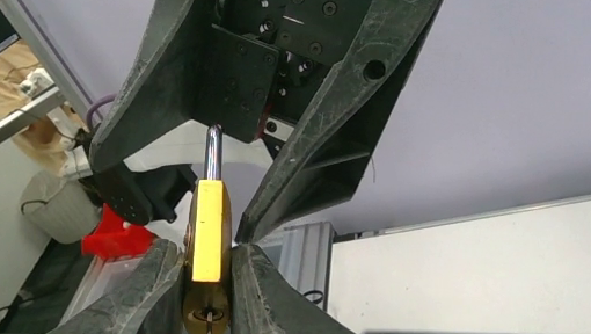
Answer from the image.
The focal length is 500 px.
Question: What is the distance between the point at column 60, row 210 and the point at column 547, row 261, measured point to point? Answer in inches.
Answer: 95.9 in

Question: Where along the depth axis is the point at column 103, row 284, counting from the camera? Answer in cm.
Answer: 103.2 cm

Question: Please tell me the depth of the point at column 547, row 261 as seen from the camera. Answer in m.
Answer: 0.726 m

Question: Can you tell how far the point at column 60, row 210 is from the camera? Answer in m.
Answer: 2.550 m

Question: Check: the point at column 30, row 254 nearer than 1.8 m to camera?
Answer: no

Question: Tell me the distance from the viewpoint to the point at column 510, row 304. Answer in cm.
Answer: 69.5 cm

